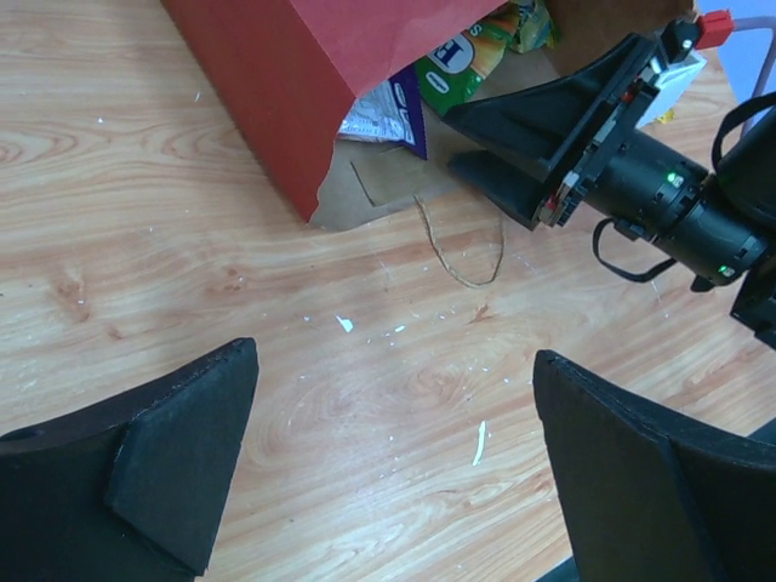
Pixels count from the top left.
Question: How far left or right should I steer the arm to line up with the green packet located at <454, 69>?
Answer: right 4.4 cm

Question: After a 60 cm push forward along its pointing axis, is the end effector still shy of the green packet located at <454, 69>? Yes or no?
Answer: no

